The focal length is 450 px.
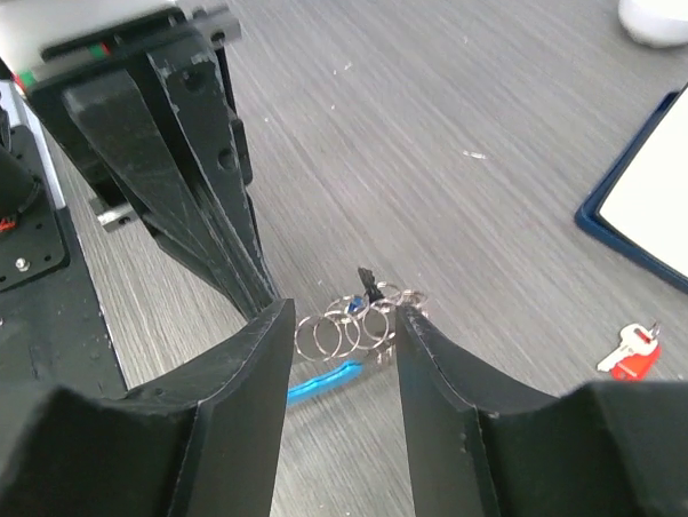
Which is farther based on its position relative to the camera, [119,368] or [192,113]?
[119,368]

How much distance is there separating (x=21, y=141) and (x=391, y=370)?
1.475 feet

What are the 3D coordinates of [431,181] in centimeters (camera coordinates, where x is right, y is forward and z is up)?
(8.4, 42.8, 7.4)

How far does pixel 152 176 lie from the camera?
0.166 m

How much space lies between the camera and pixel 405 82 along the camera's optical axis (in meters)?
0.495

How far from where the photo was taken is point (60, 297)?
390mm

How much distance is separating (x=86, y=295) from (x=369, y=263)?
248 millimetres

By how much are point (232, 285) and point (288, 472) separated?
185mm

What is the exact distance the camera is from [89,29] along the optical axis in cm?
15.0

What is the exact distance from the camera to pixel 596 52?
1.649 feet

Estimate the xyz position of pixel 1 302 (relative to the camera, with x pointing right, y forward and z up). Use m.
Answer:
(-0.298, 0.390, -0.038)

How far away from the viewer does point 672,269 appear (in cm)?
35.3

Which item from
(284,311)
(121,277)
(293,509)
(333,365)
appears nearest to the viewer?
(284,311)

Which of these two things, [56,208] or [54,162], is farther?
[54,162]

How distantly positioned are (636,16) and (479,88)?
189 millimetres

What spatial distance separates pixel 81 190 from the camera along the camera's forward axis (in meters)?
0.447

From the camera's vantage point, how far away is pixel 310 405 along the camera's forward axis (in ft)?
1.099

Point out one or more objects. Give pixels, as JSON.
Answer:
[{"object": "rings", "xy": [354, 326]}]
